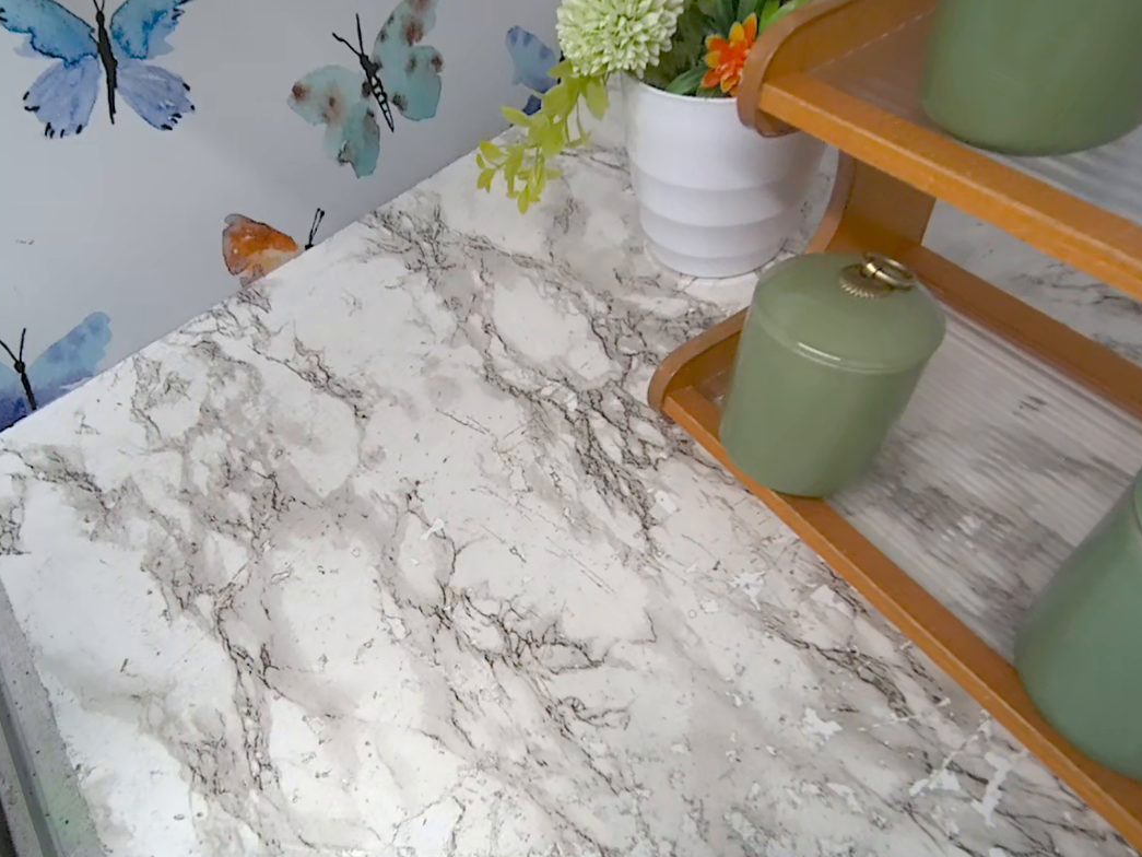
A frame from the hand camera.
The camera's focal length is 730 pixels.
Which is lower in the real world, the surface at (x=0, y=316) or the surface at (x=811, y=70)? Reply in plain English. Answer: The surface at (x=0, y=316) is lower.
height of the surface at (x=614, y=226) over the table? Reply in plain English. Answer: It's 0.0 centimetres up.
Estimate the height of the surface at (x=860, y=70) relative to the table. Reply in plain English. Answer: Its height is 15.8 centimetres.
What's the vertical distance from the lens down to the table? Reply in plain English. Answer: The camera is at 31.2 centimetres.
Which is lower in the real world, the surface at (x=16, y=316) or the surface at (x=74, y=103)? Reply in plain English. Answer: The surface at (x=16, y=316) is lower.
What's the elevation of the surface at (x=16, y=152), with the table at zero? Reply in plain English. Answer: Its height is 10.8 centimetres.
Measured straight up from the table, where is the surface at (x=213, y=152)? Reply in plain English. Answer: It's 5.2 centimetres up.
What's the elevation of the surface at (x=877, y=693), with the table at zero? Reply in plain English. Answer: It's 0.0 centimetres up.
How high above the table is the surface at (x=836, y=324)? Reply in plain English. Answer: Its height is 10.6 centimetres.
